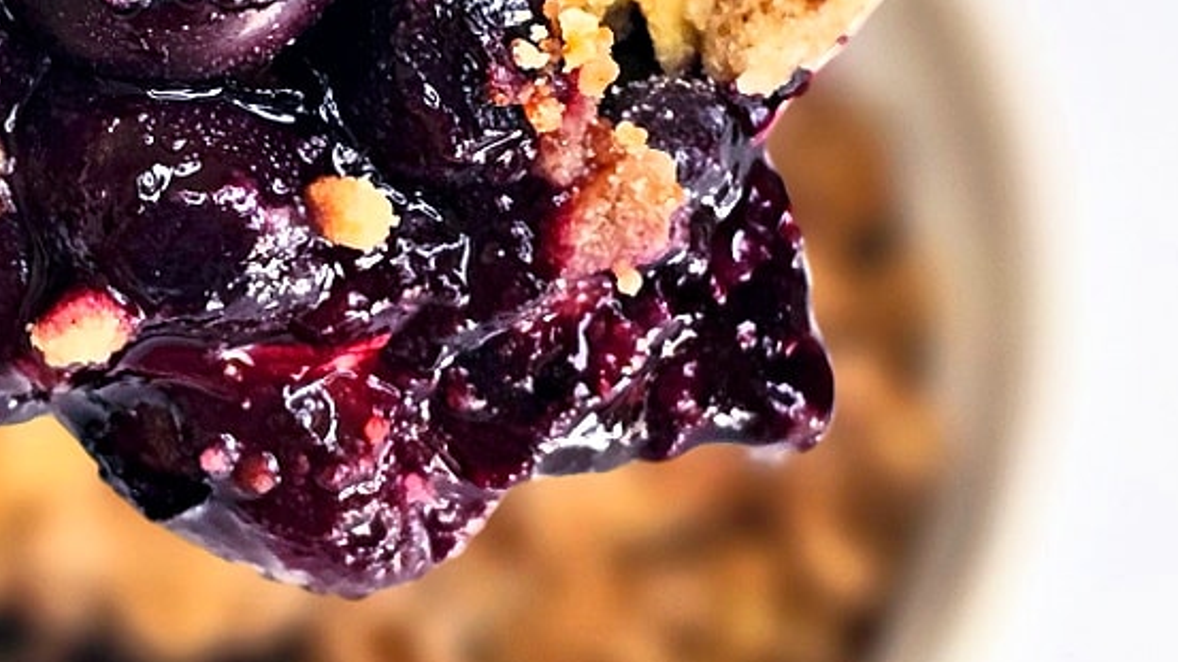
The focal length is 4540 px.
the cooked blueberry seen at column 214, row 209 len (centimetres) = 1.5
